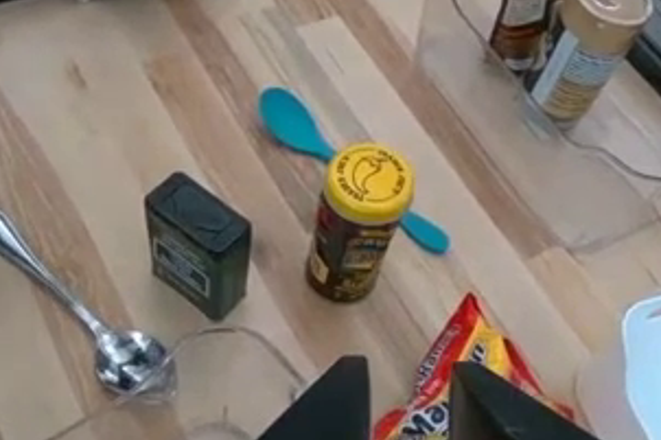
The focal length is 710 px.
Which lies at the greater depth: the yellow-lidded jar at column 368, row 191 or the blue spoon at column 285, row 112?
The blue spoon.
open gripper how much for the yellow-lidded jar at column 368, row 191 in centimeters?
About 4.2cm.
